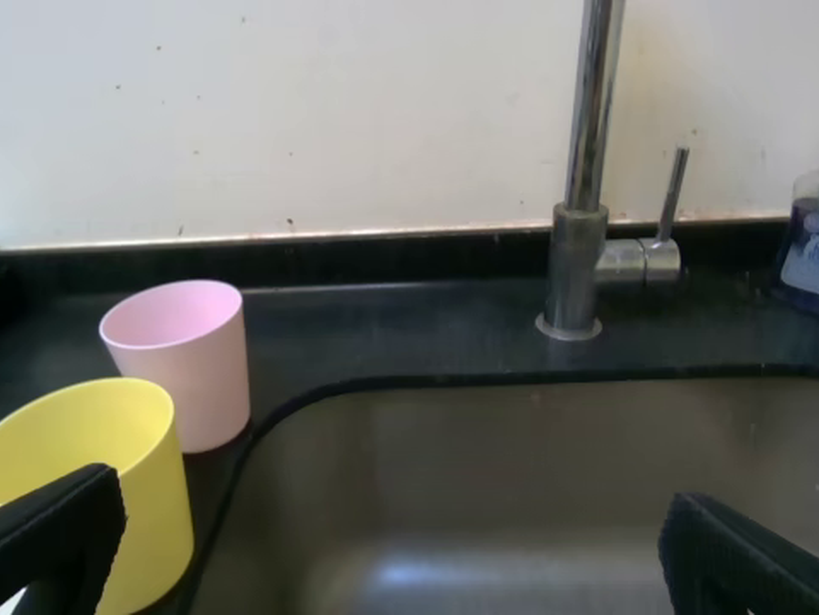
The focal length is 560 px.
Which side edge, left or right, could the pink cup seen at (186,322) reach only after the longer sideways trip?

right

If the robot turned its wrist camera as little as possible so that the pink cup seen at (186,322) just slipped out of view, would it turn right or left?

right

